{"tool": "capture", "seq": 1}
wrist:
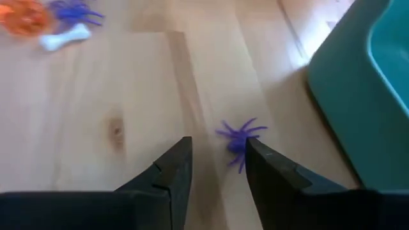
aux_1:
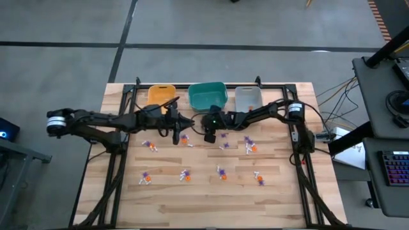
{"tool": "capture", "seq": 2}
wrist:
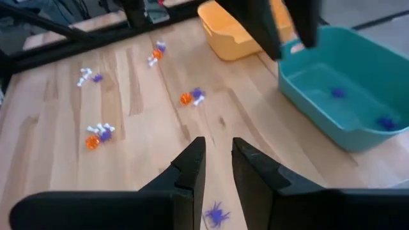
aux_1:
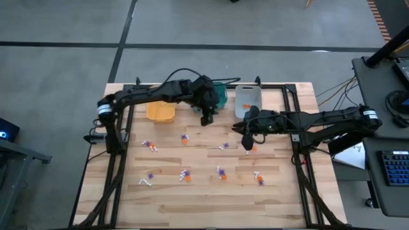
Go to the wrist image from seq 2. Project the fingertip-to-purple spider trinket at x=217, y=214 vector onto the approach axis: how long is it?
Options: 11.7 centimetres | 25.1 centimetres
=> 11.7 centimetres
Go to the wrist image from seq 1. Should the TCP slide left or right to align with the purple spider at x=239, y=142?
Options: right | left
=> right
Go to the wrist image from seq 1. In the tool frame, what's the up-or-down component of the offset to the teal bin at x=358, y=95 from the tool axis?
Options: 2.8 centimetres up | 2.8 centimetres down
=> 2.8 centimetres up
